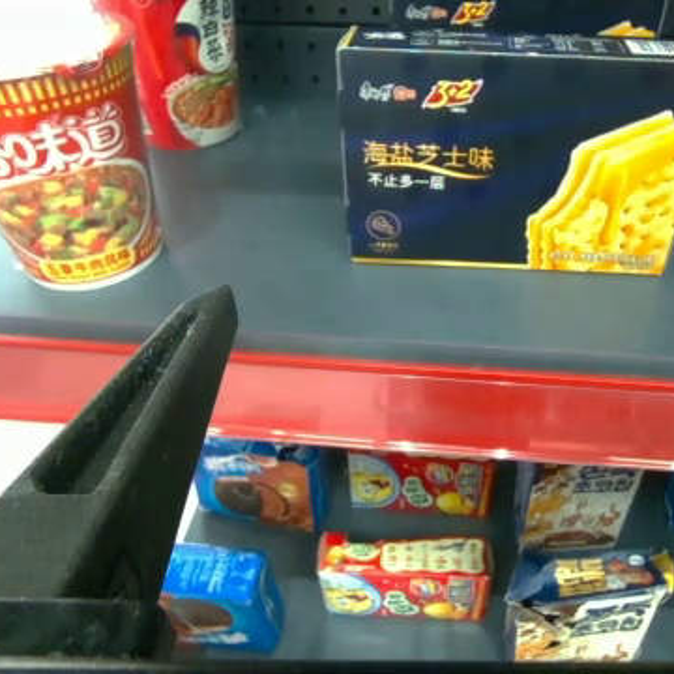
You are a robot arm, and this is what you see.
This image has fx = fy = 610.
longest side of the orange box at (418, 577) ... 14.1 centimeters
